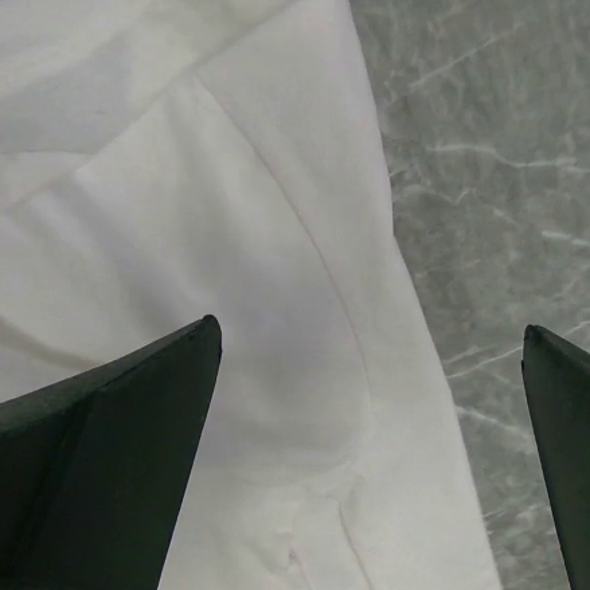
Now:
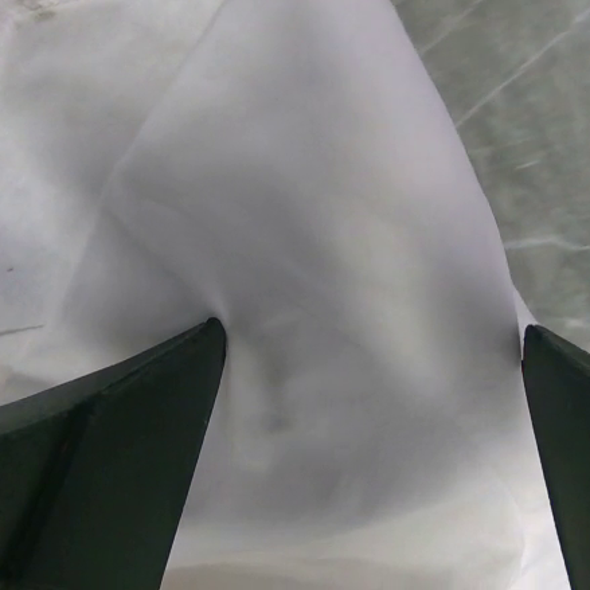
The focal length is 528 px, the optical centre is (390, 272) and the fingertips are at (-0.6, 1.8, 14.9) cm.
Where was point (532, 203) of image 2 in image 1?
[484, 124]
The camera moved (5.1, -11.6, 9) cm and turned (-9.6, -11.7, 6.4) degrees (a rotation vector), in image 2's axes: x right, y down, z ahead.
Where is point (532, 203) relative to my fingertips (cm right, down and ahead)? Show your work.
In image 1: (484, 124)
Lens distortion: small
Without the rotation = (484, 124) rotated by (9.6, 11.7, -6.4) degrees = (587, -7)
Disparity in y = -7 - 203 = -210 px
Pixels from centre = -7 - 272 = -279 px
Depth = (focal length * move down - pixels from centre * move ahead) / disparity = (528 * (-11.6) - (-279) * 9) / (-210) = (-6124.8 - (-2511)) / (-210) = -3613.8 / (-210) = 17.2 cm
Right of the camera = (x - centre x) * depth / focal length = (532 - 390) * 17.2 / 528 = 4.6 cm
Down from the camera = (y - centre y) * depth / focal length = (203 - 272) * 17.2 / 528 = -2.2 cm
From the fingertips = (right, down, depth) - fingertips = (4.6, -2.2, 17.2) - (-0.6, 1.8, 14.9) = (5.2, -4.0, 2.3) cm
Would closing now pinch that exact spot? no
